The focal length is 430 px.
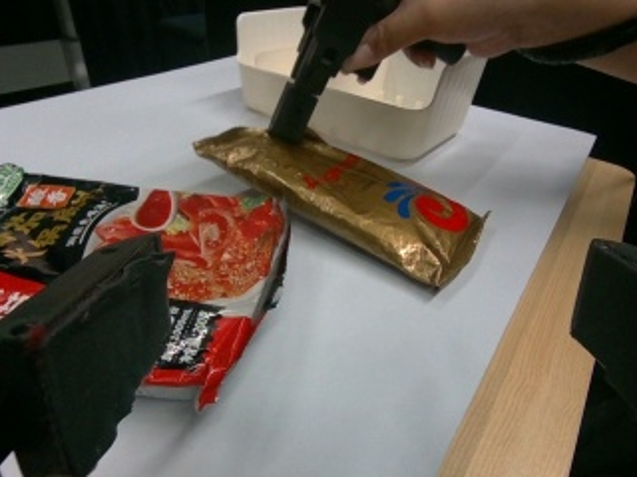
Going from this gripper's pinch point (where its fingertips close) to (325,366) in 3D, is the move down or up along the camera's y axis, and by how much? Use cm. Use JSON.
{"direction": "down", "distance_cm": 5.4}

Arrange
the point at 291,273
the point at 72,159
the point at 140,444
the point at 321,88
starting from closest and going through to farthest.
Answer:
the point at 140,444 → the point at 291,273 → the point at 321,88 → the point at 72,159

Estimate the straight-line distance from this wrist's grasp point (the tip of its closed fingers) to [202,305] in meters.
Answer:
0.10

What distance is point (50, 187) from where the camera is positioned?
0.917 feet

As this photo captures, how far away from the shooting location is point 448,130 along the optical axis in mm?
423

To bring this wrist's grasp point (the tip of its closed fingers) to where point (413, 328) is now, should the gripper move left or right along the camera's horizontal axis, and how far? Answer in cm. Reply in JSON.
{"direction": "right", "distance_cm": 3.8}

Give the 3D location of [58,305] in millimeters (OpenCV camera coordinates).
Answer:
(-37, 10, 62)

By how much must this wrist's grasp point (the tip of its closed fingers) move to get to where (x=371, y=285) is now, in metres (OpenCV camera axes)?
(0.019, 0.020, 0.143)

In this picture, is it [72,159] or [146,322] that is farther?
[72,159]

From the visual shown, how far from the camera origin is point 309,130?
1.112ft

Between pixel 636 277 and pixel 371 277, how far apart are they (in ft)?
0.63

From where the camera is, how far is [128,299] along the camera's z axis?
74 millimetres

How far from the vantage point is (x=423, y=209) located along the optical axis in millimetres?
282

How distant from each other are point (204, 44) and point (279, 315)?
1.58 m

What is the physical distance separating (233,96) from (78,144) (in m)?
0.19

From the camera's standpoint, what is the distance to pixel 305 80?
0.28m

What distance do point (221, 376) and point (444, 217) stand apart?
0.18 meters

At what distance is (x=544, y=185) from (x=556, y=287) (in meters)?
0.13

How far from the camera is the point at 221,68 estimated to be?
610 millimetres

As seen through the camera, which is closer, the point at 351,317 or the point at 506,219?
the point at 351,317

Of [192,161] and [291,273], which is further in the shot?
[192,161]

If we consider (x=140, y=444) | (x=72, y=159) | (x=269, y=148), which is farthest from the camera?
(x=72, y=159)

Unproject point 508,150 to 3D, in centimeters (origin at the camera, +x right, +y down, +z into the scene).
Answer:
(19.6, -9.1, 43.8)

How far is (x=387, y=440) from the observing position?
17.8cm

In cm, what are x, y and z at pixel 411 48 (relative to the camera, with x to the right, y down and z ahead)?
(6.5, -13.4, 30.2)

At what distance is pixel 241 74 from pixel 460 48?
23.9 cm

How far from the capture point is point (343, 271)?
0.871ft
